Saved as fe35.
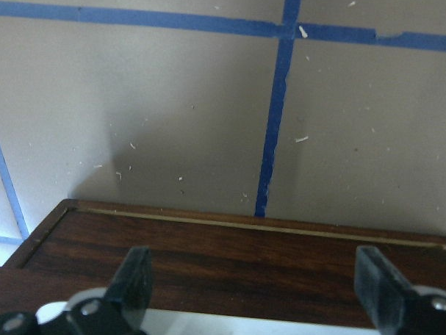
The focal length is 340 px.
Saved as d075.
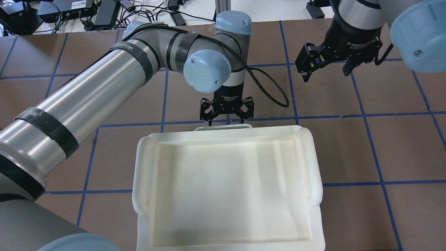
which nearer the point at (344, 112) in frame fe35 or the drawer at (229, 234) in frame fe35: the point at (344, 112) in frame fe35
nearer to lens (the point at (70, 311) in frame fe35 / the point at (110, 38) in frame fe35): the point at (70, 311) in frame fe35
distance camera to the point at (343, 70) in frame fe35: 22.9 cm
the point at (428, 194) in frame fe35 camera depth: 27.0 cm
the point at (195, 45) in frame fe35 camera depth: 23.4 cm
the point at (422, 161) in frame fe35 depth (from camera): 25.6 cm
